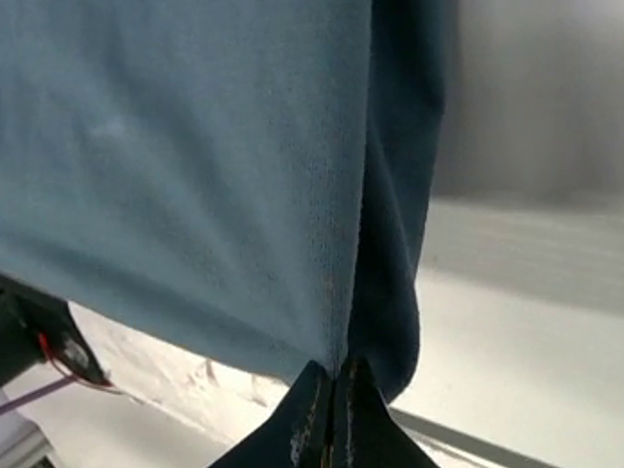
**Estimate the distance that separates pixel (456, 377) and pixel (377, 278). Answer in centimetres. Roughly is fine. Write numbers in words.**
Eleven centimetres

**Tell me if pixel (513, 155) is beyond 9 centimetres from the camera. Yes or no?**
Yes

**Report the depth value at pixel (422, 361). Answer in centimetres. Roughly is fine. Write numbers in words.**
Twenty-five centimetres

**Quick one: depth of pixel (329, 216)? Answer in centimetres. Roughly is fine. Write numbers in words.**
Thirteen centimetres

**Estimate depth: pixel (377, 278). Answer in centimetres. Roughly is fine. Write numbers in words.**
Fifteen centimetres

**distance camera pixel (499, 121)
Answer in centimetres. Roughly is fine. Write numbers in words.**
Seventeen centimetres

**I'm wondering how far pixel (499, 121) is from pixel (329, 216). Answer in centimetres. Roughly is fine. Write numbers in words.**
Six centimetres

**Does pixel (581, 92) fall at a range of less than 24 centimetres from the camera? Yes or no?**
Yes

